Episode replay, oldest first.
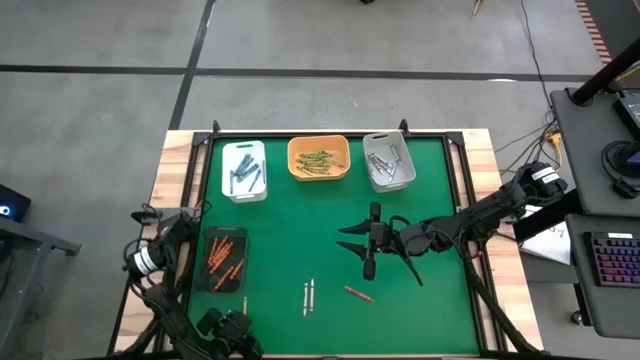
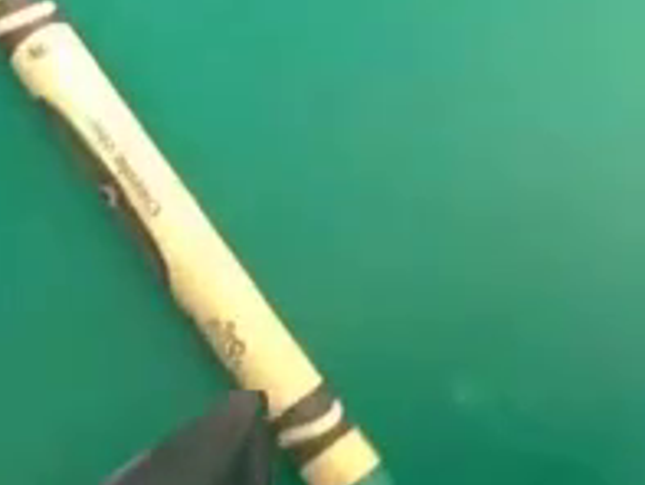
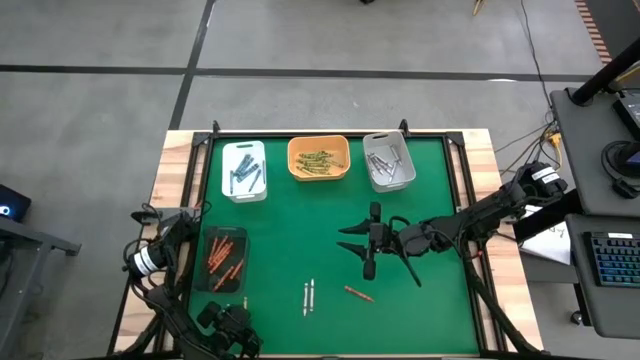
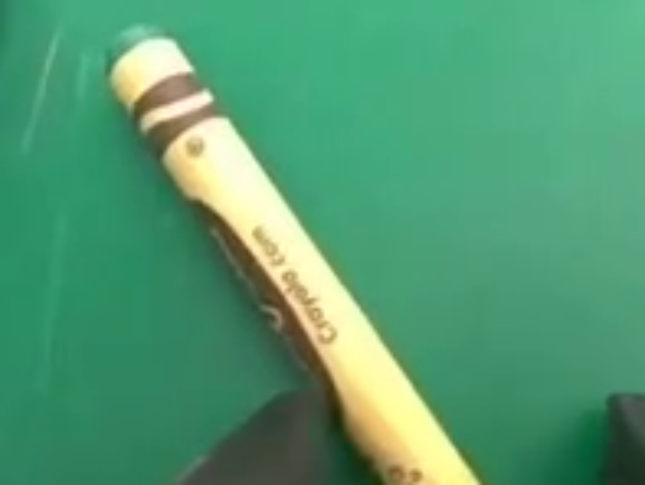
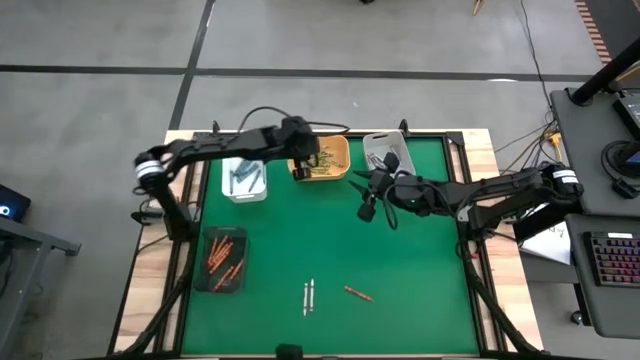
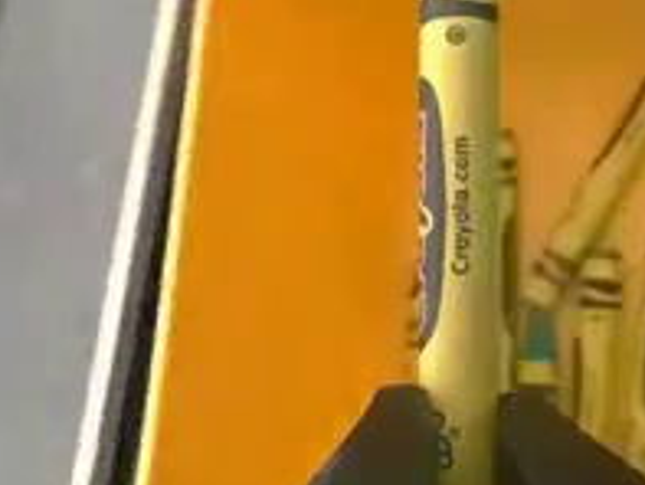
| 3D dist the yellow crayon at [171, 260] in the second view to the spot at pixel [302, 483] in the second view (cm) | 3.1 |
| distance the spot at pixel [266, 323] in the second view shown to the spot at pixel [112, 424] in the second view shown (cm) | 2.3 |
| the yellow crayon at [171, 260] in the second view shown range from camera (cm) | 12.9 |
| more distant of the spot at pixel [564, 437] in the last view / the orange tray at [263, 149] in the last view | orange tray at [263, 149] in the last view |
